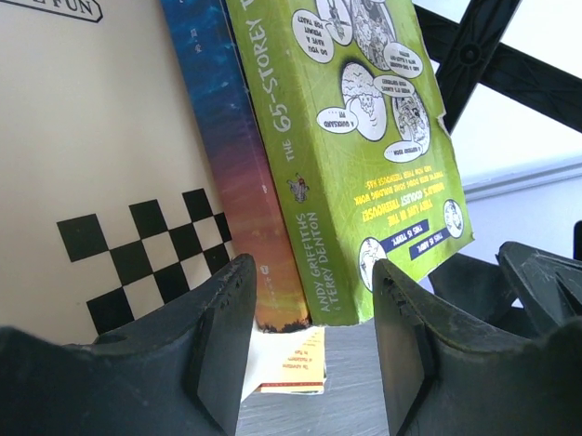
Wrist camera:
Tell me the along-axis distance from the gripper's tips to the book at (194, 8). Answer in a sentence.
The fingertips would draw level with the book at (194, 8) after a forward move of 8 centimeters.

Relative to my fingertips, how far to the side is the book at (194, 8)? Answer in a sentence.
Seen from the wrist camera, the book at (194, 8) is offset from the fingertips by 4 centimeters left.

